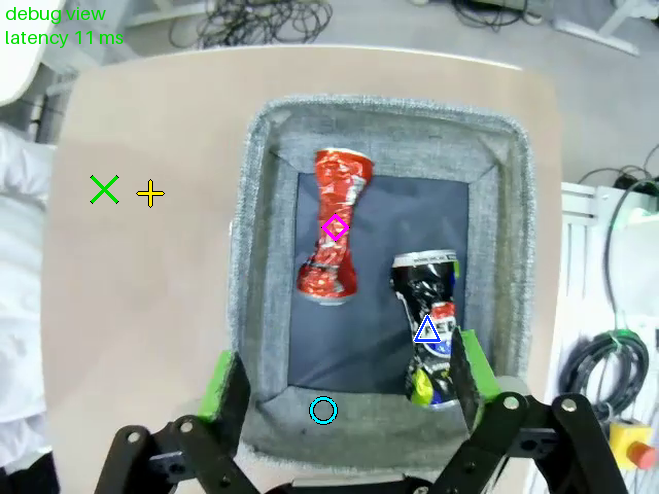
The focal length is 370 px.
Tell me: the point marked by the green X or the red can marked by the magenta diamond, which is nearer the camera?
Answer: It looks like the red can marked by the magenta diamond is nearer.
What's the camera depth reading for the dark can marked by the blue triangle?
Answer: 28.6 cm from the camera.
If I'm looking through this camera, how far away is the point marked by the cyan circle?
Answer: The point marked by the cyan circle sits about 32.2 cm away.
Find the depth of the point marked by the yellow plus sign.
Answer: Depth: 36.3 cm.
